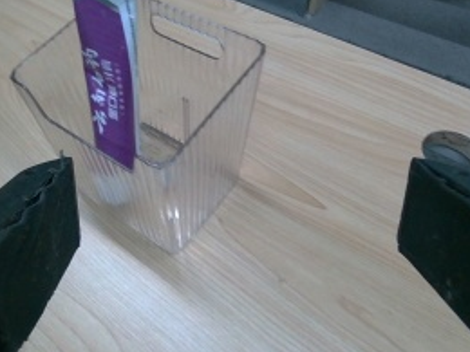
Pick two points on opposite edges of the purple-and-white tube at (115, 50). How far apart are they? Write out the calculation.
True size: about 3.1 cm
Opposite edges: (82, 54), (136, 49)
Size in the image = sqrt((136 - 82)^2 + (54 - 49)^2) = 54 px
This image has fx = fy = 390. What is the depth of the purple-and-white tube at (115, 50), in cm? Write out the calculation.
Depth = focal length * true size / size in the image = 390 * 3.1 / 54 = 22.4 cm
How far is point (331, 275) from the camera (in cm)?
24.9
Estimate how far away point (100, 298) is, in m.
0.241
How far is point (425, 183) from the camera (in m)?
0.085
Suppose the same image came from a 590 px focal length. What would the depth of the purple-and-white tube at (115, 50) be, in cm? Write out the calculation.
Depth = focal length * true size / size in the image = 590 * 3.1 / 54 = 33.9 cm
